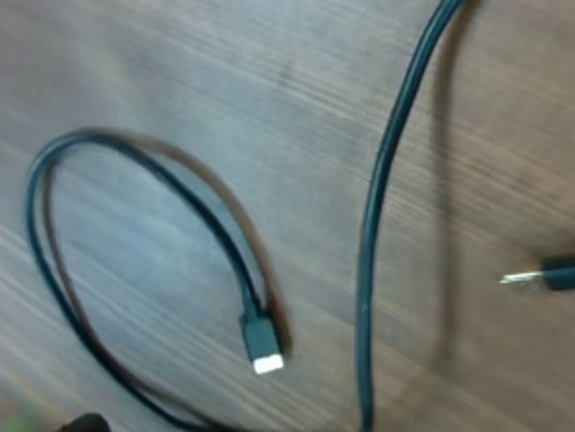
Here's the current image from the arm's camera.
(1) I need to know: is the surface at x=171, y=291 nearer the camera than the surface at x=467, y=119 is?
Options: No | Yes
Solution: No
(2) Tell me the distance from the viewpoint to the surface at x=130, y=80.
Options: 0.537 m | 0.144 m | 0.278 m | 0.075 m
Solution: 0.278 m
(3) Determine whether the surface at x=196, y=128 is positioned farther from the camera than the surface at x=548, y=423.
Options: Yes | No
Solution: Yes
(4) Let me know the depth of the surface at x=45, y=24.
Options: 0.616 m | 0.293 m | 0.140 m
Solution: 0.293 m
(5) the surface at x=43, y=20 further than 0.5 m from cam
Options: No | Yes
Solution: No
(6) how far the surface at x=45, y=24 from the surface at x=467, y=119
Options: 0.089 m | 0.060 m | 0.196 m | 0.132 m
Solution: 0.196 m
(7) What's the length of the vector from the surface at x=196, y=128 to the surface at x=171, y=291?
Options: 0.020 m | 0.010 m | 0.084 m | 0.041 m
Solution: 0.084 m
